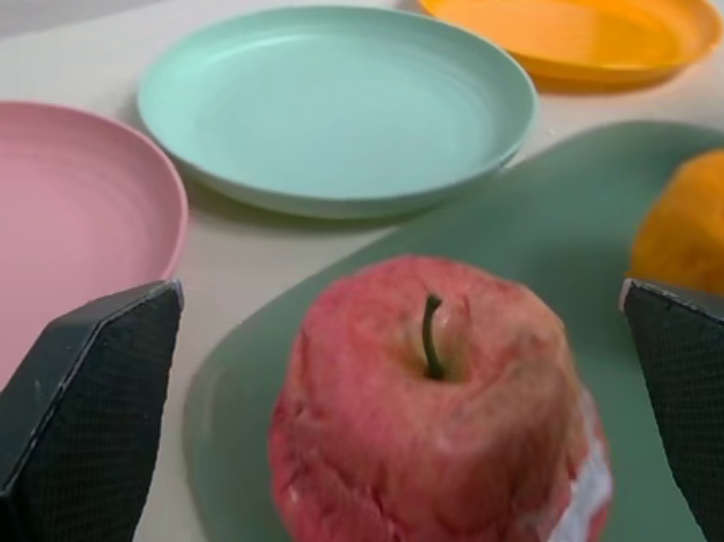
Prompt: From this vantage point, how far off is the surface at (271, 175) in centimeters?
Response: Maybe 27.5 cm.

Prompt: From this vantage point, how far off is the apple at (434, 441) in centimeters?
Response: Maybe 11.4 cm.

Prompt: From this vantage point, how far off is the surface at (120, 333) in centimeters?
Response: Maybe 7.8 cm.

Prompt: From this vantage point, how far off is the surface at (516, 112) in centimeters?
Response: Maybe 31.1 cm.

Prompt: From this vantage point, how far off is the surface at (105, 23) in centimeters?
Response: Maybe 41.5 cm.

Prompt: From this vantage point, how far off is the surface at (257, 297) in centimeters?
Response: Maybe 22.6 cm.

